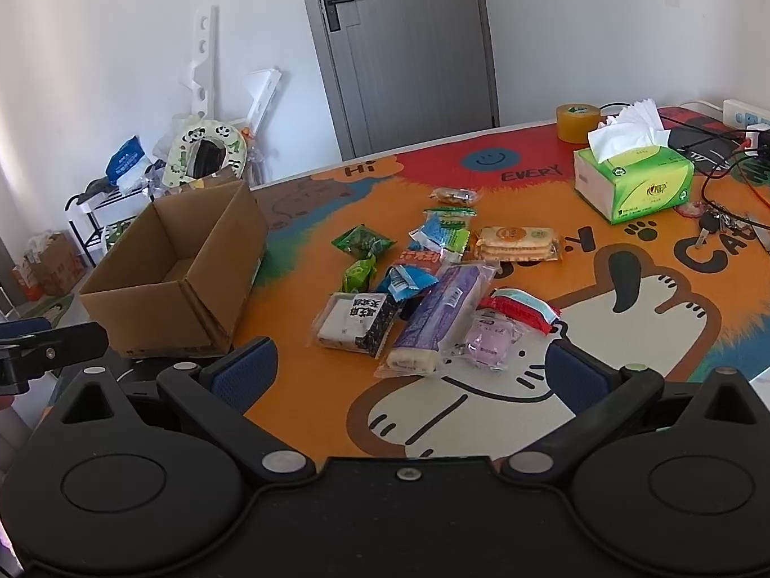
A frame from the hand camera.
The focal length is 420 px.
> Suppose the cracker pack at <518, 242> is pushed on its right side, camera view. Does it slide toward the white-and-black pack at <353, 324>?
yes
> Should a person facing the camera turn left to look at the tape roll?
yes
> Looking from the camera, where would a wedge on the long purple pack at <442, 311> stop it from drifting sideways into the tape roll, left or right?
right
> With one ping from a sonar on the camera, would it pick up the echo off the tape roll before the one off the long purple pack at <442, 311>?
no
